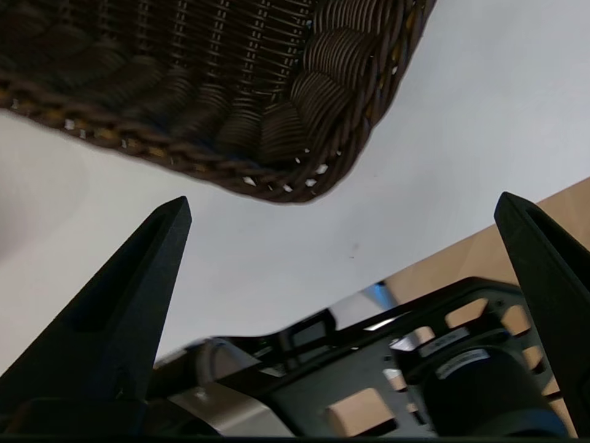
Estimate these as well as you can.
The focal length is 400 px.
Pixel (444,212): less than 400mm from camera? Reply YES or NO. YES
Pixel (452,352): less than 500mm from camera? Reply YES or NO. YES
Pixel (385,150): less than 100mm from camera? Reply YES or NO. NO
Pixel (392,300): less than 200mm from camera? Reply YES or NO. NO
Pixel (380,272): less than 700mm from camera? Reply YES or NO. YES
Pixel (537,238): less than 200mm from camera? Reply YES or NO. YES
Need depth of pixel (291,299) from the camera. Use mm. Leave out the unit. 311
